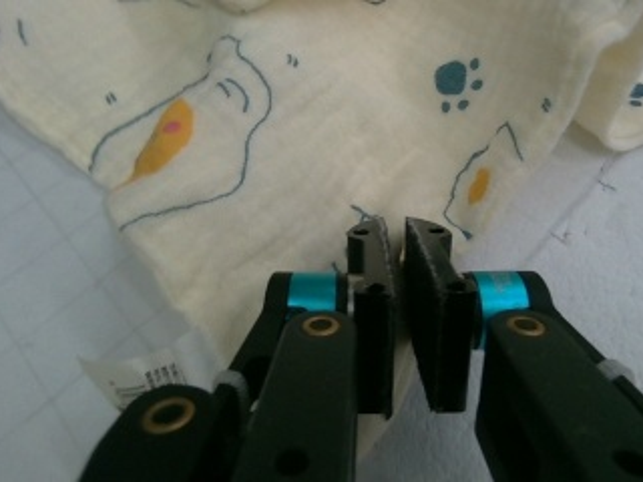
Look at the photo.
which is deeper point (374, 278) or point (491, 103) point (491, 103)
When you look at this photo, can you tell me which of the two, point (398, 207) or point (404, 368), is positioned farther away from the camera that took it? point (398, 207)
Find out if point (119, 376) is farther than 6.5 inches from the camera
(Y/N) N.
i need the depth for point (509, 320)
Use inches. 2.7
